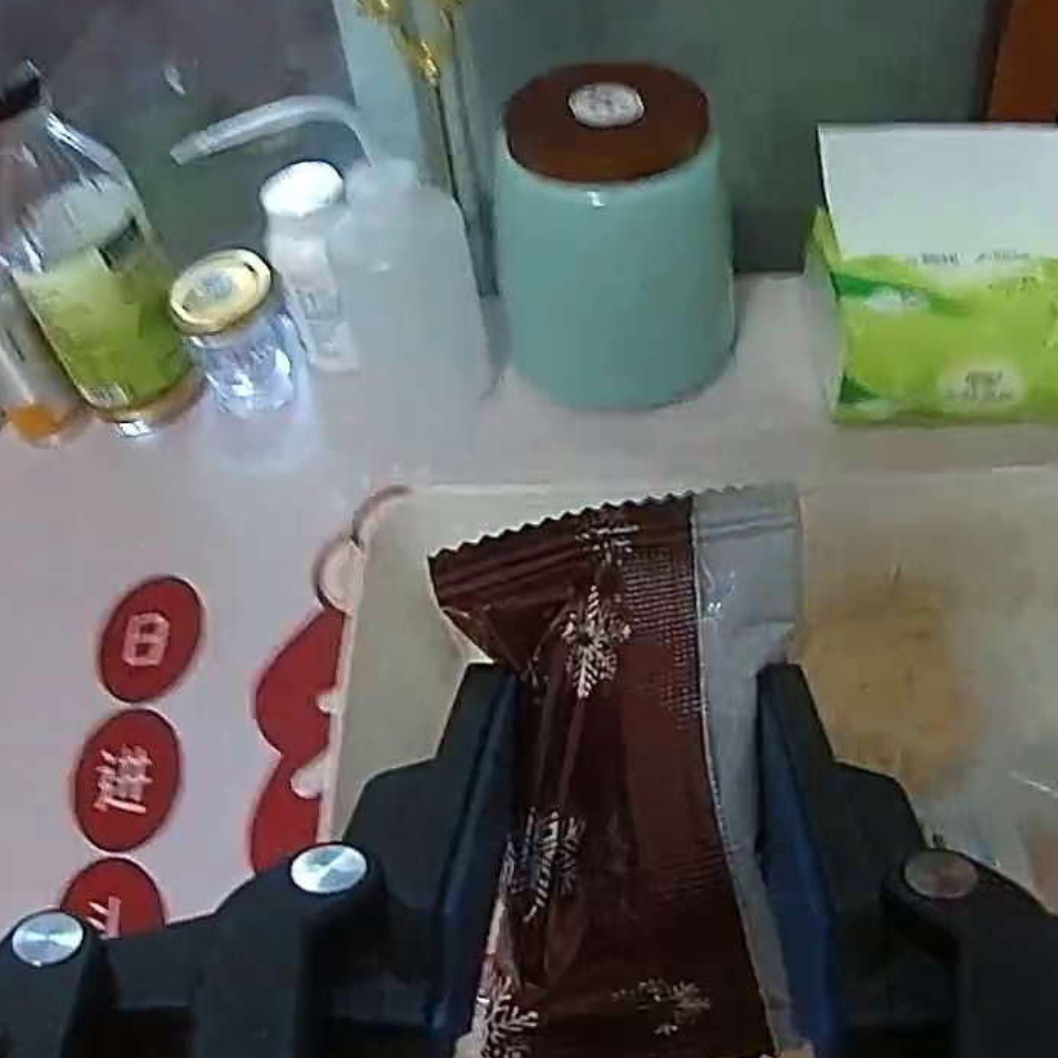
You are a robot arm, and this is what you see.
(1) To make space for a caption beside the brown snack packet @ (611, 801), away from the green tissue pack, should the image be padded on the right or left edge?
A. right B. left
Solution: B
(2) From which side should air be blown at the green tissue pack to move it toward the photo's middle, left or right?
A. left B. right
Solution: B
